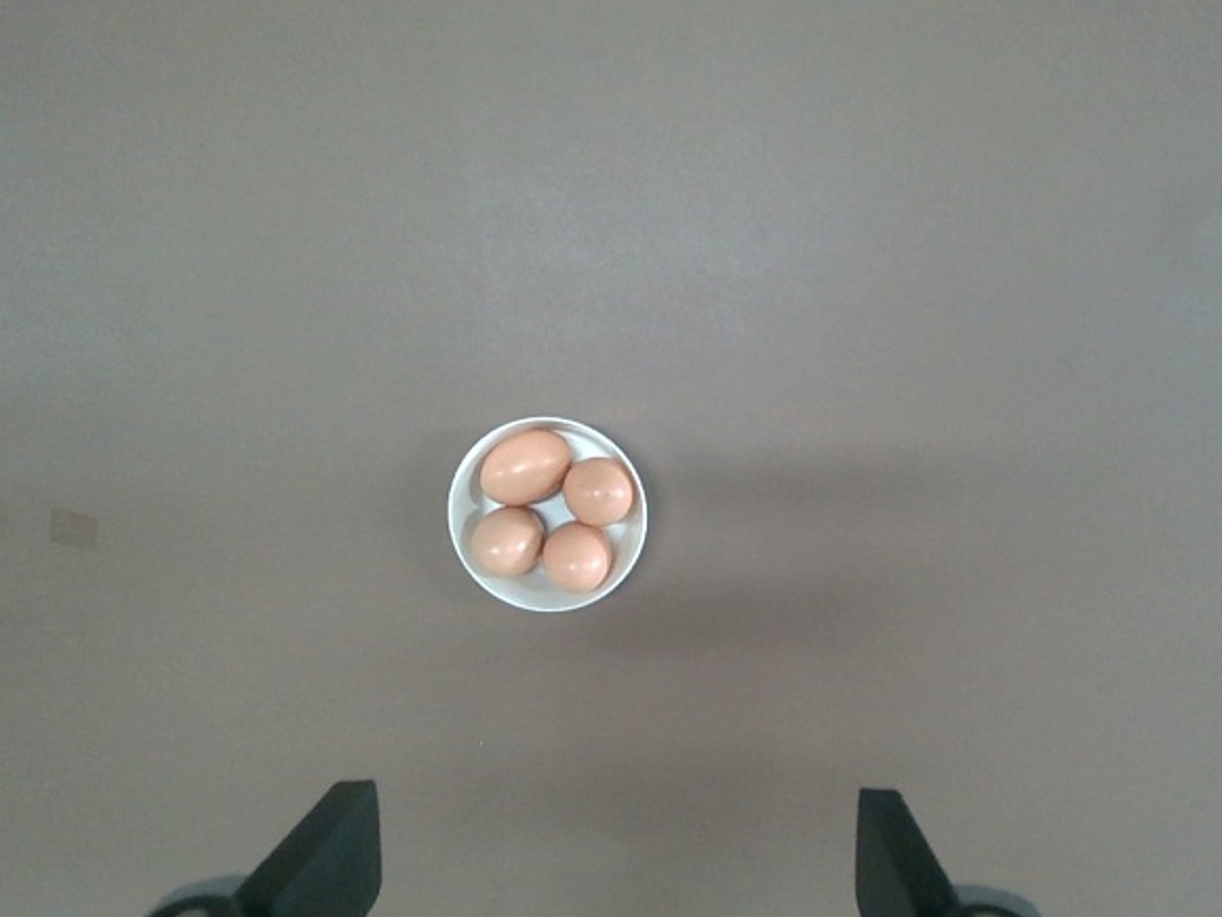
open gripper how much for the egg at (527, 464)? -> 0.054 m
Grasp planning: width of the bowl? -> 0.121 m
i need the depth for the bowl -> 0.505 m
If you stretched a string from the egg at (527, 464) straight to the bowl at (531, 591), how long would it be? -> 0.079 m
